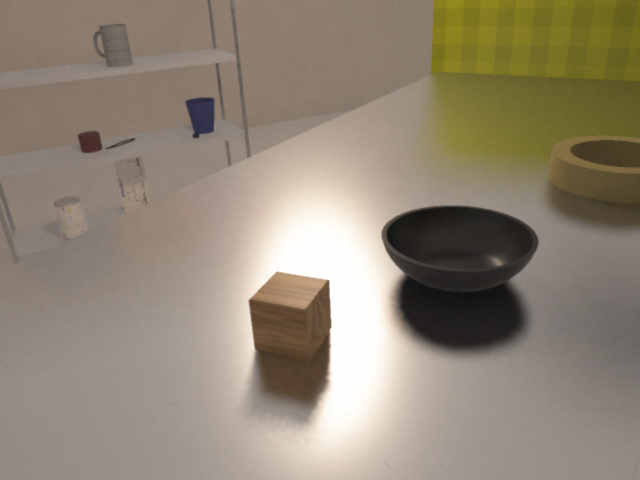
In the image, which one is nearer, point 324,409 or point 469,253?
point 324,409

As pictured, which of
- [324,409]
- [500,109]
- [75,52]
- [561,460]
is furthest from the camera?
[75,52]

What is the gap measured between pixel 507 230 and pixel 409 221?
62 mm

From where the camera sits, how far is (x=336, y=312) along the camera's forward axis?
0.318 metres

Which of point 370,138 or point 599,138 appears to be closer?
point 599,138

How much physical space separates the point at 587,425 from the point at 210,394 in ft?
0.540

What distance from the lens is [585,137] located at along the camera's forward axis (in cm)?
51.4

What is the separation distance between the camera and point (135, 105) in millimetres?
3327

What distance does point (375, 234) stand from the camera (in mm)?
408

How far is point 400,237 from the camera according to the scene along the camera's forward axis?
0.364 metres

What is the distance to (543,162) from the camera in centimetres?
53.0

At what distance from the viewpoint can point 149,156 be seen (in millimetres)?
3234

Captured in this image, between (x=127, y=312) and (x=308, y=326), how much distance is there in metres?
0.122

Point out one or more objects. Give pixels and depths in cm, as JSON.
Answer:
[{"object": "block", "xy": [291, 315], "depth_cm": 27.0}]

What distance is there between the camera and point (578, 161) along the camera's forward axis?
456mm

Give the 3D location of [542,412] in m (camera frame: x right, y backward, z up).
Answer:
(0.095, -0.241, -0.074)

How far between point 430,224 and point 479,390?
0.477 ft

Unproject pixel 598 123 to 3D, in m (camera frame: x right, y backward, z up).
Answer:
(0.318, -0.641, 0.133)
